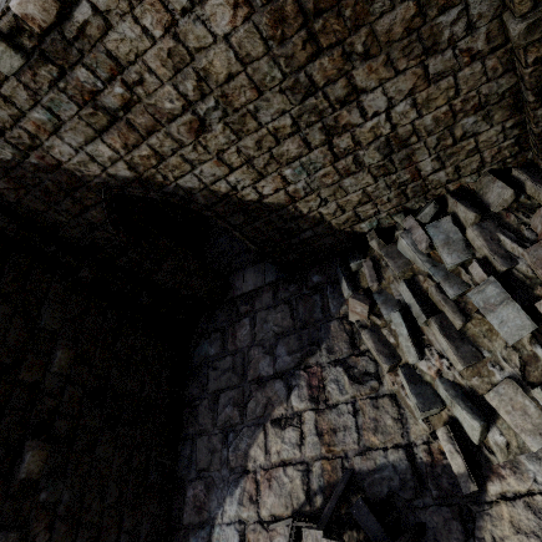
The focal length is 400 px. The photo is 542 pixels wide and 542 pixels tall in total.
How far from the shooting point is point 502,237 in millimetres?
5710

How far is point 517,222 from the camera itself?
19.0 feet

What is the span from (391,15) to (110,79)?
373 centimetres

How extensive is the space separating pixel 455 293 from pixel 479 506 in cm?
295

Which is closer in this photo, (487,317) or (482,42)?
(482,42)

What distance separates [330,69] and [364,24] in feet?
2.24

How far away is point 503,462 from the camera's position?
5.31 m

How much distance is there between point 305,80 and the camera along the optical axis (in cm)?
535

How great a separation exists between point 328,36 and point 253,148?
81.4 inches

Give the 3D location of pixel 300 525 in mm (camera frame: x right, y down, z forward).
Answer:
(493, 3932, 6261)

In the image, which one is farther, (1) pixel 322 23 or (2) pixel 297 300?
(2) pixel 297 300

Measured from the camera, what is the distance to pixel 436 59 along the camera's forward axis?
499 centimetres

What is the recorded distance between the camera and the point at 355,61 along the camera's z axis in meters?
5.09

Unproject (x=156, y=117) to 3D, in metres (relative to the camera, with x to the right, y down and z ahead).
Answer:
(-1.63, -2.23, 5.94)

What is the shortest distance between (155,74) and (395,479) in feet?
22.5

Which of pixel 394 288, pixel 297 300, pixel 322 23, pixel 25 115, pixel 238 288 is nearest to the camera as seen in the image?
pixel 322 23

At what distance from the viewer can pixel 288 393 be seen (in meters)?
8.10

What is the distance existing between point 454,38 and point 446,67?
15.6 inches

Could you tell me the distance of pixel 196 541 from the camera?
7.99 metres

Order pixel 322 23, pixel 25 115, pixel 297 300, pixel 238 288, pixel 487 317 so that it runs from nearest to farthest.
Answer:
pixel 322 23 → pixel 487 317 → pixel 25 115 → pixel 297 300 → pixel 238 288

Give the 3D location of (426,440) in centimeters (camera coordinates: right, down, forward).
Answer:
(245, 264, 607)

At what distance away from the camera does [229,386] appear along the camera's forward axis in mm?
9168

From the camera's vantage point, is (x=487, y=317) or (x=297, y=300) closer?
(x=487, y=317)
